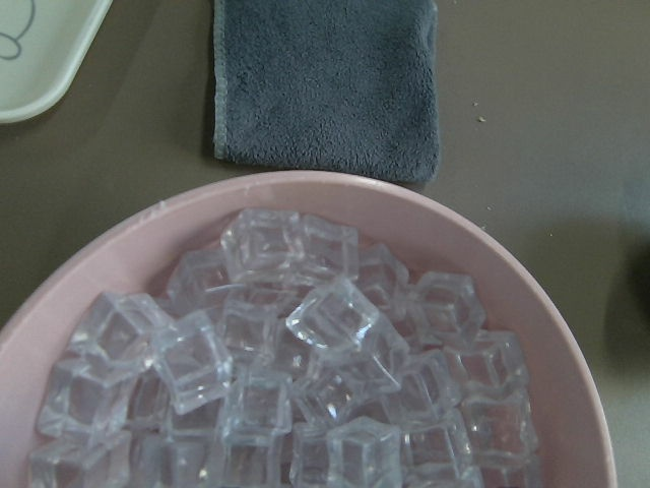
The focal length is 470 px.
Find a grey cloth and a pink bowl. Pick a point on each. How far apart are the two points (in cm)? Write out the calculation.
Grey cloth: pixel (326, 81), depth ~ 25.5 cm
Pink bowl: pixel (132, 258), depth ~ 14.7 cm
Gap across the image ~ 11.0 cm
Depth gap = 25.5 - 14.7 = 10.8 cm
Total distance = sqrt(gap across the image**2 + depth gap**2) = sqrt(11.0**2 + 10.8**2) = 15.4 cm
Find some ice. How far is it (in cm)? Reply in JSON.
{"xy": [362, 446], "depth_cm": 17.2}
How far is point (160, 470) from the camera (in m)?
0.159
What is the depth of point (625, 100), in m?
0.324
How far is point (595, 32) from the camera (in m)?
0.328
